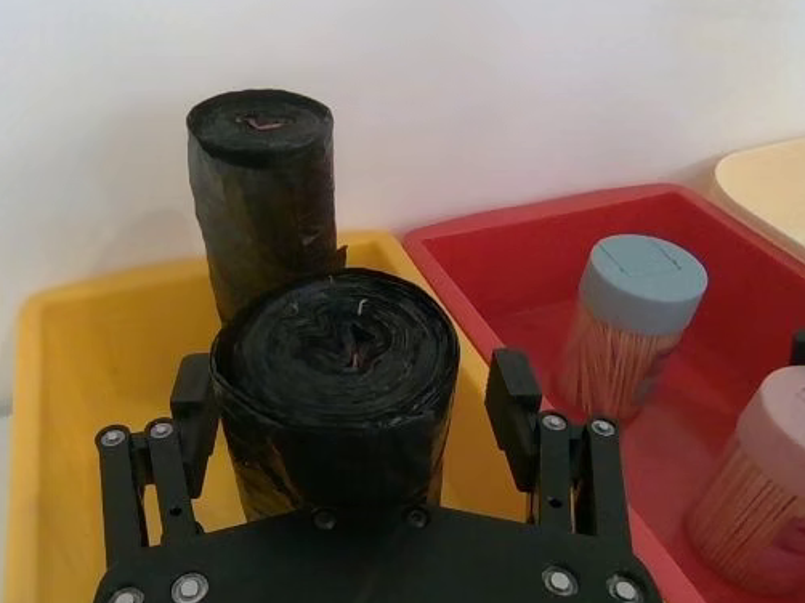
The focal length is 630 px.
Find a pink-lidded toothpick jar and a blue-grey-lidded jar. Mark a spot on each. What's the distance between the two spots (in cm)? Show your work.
Pink-lidded toothpick jar: pixel (770, 520), depth ~ 23.0 cm
Blue-grey-lidded jar: pixel (645, 284), depth ~ 28.2 cm
Gap across the image ~ 9.2 cm
Depth gap = 28.2 - 23.0 = 5.2 cm
Straight-line distance = sqrt(gap across the image**2 + depth gap**2) = sqrt(9.2**2 + 5.2**2) = 10.6 cm
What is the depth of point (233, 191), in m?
0.197
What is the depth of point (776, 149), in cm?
40.4
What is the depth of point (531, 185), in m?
0.353
